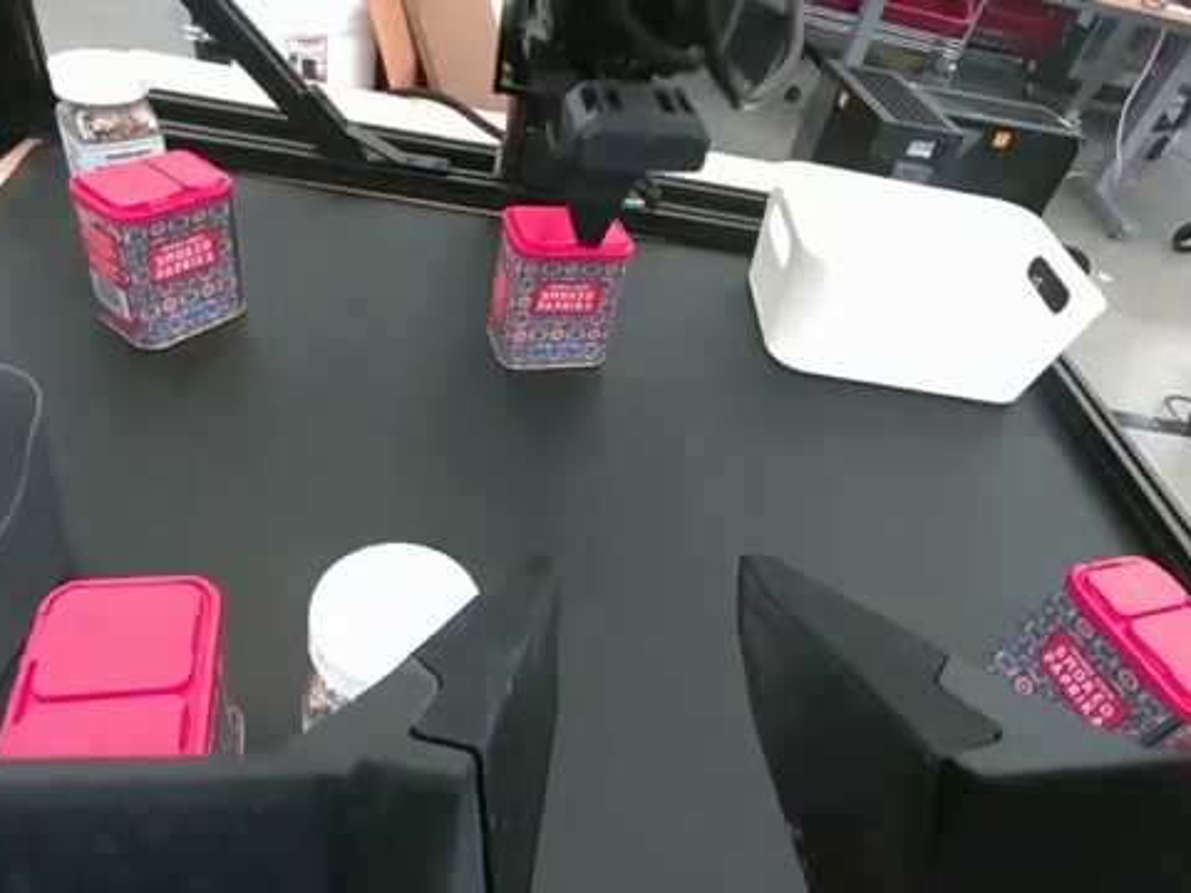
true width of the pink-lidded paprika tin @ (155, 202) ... 70 mm
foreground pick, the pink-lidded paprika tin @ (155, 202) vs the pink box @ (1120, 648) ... the pink box
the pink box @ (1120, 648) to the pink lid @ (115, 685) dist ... 328 mm
